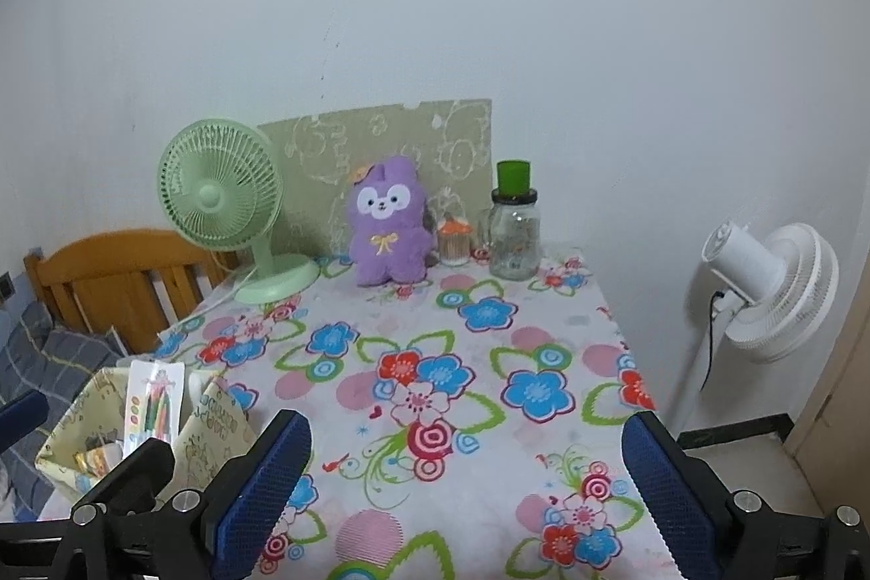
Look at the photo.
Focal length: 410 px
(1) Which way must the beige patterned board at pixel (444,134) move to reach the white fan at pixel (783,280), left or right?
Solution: right
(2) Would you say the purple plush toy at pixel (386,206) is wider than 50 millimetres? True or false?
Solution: true
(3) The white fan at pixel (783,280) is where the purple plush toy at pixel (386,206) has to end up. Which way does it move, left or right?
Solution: right
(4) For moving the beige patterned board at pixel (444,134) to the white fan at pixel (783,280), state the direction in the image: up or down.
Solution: down
